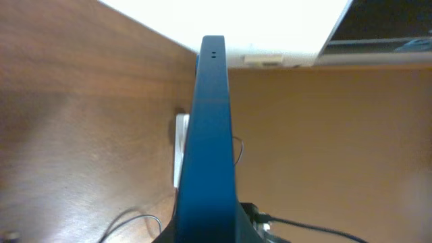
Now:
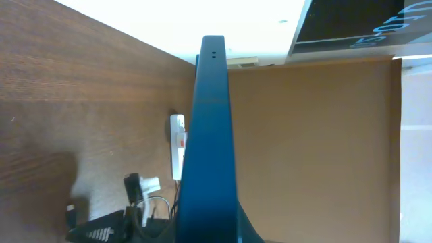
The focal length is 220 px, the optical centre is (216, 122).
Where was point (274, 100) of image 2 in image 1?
[297, 106]
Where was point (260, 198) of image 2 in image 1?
[272, 212]
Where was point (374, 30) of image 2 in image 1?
[429, 32]
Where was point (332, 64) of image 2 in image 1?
[370, 70]
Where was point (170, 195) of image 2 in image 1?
[168, 205]
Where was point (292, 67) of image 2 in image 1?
[323, 69]
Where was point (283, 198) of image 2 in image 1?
[298, 216]
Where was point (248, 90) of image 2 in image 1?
[269, 93]
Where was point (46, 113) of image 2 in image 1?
[2, 105]
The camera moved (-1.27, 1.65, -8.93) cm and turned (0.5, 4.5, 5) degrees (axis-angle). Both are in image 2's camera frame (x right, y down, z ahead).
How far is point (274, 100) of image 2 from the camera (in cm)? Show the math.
In image 1: (297, 106)
Lens distortion: small
Without the rotation = (297, 106) rotated by (-0.5, -4.5, -5) degrees = (276, 102)
Disparity in x = 276 − 274 = 2 px, too small to triangulate
Depth ≈ 100.3 cm
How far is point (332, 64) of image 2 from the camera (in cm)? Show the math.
In image 1: (370, 70)
Lens distortion: small
Without the rotation = (370, 70) rotated by (-0.5, -4.5, -5) degrees = (341, 63)
Disparity in x = 341 − 332 = 9 px, too small to triangulate
Depth ≈ 93.5 cm
